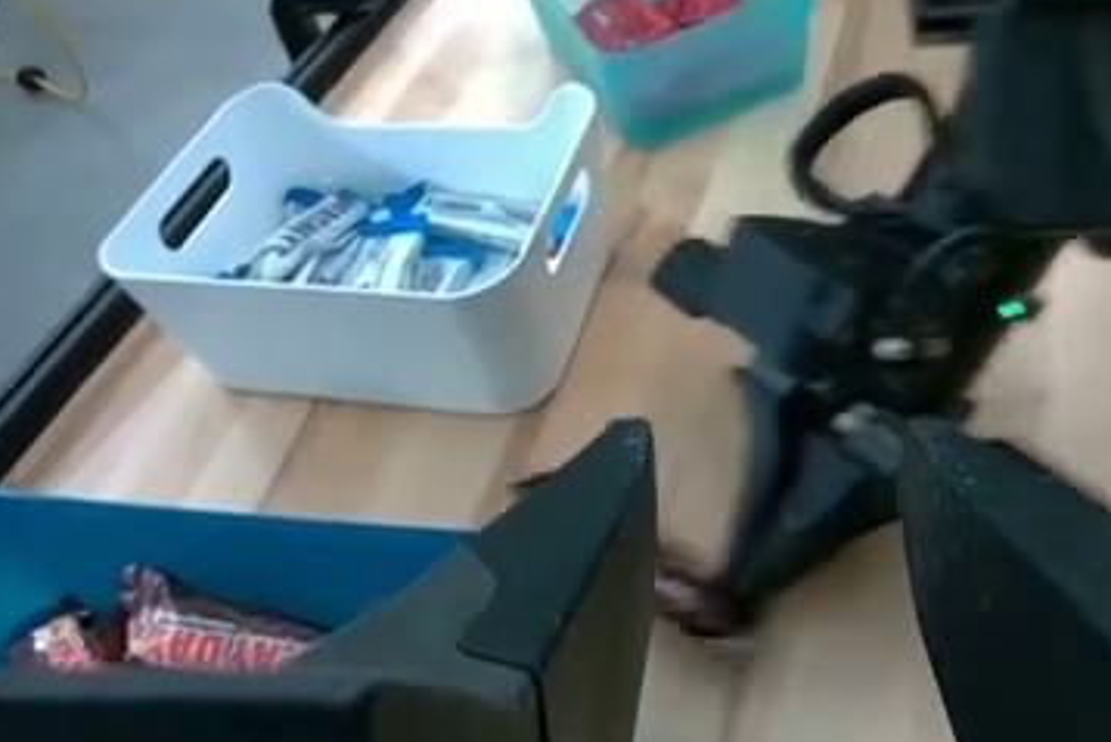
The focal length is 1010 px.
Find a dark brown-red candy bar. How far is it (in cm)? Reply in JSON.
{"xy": [200, 634], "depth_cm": 33.6}
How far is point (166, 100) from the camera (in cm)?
234.6
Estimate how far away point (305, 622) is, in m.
0.36
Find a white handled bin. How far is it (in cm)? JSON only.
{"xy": [463, 352], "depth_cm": 39.4}
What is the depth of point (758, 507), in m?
0.35
